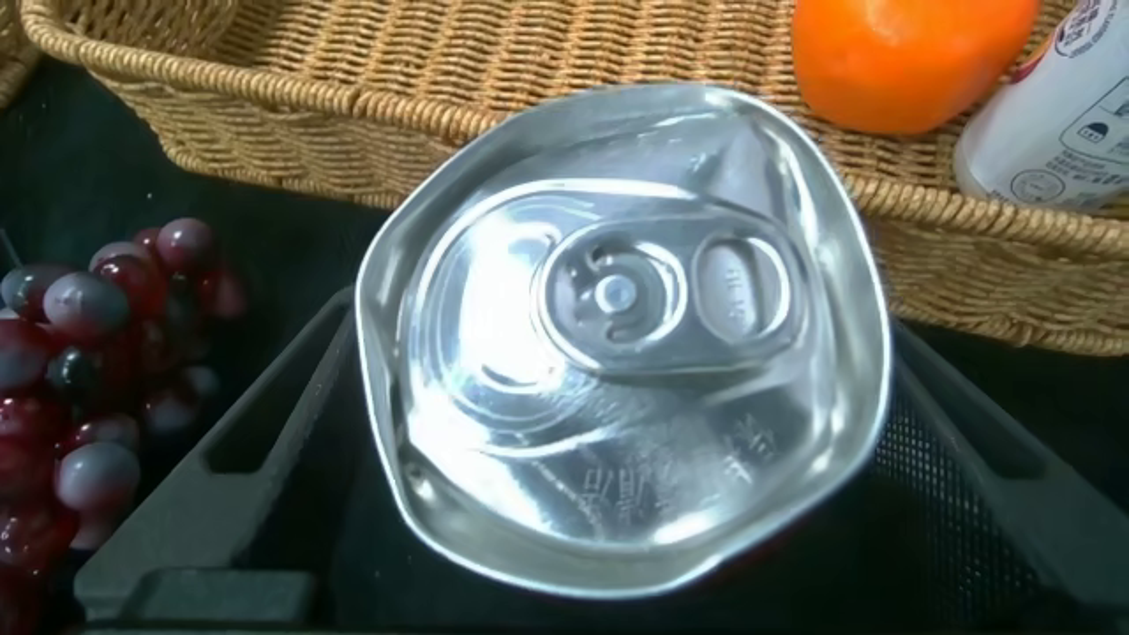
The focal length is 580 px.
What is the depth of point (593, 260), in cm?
9.3
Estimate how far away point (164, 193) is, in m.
0.244
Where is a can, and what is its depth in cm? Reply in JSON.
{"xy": [625, 323], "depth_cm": 8.9}
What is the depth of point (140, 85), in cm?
19.3
